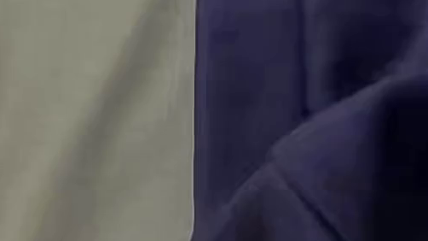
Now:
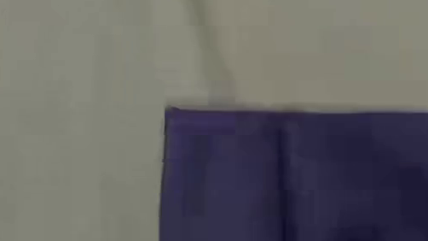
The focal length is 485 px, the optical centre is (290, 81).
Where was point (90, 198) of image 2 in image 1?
out of view
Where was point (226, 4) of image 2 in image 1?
out of view
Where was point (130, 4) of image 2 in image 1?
out of view
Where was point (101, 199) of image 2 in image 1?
out of view
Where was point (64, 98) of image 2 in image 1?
out of view
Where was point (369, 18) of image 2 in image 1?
out of view
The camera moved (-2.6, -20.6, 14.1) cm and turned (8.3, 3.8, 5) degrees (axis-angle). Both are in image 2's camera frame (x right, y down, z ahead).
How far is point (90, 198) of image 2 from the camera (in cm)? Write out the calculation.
Match in image 1: out of view, so can't triangulate
Depth ≈ 21.5 cm
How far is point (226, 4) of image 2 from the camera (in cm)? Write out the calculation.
Match in image 1: out of view, so can't triangulate
Depth ≈ 30.8 cm
